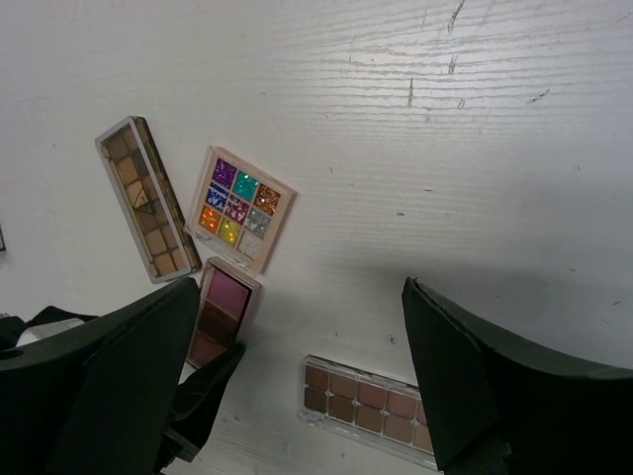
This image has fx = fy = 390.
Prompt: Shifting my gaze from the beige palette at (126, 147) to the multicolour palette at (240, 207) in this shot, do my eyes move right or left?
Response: Right

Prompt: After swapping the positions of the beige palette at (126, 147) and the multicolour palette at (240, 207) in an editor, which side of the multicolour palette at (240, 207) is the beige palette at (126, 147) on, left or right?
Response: Right

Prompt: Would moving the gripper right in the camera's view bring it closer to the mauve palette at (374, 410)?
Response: Yes

